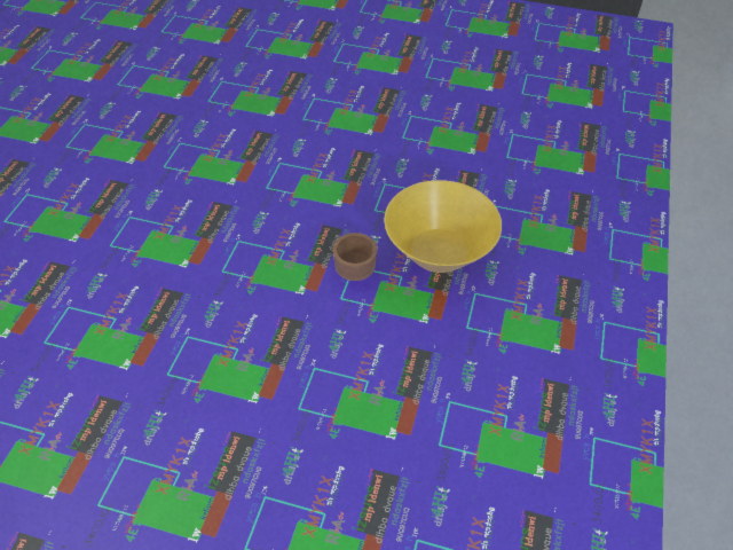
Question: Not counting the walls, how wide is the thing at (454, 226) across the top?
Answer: Approx. 13.8cm.

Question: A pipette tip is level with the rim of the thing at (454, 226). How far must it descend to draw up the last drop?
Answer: Approx. 5.3cm.

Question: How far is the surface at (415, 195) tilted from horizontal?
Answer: Approx. 59°.

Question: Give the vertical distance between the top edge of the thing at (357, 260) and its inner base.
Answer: Approx. 2.7cm.

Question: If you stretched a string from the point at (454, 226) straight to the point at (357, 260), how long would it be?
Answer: Approx. 13.5cm.

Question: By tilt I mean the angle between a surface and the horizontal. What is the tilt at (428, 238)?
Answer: Approx. 0°.

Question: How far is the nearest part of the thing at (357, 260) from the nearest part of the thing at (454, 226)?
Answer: Approx. 2.2cm.

